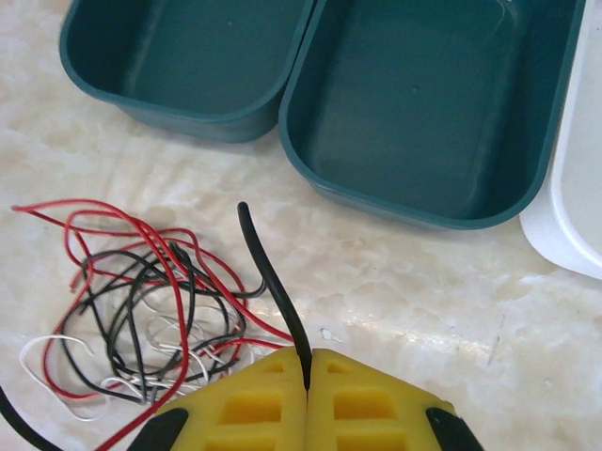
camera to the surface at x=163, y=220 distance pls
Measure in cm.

29 centimeters.

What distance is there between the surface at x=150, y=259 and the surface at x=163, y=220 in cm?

3 centimeters.

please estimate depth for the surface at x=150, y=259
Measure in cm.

28 centimeters.

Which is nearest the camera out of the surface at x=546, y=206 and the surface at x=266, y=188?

The surface at x=546, y=206.

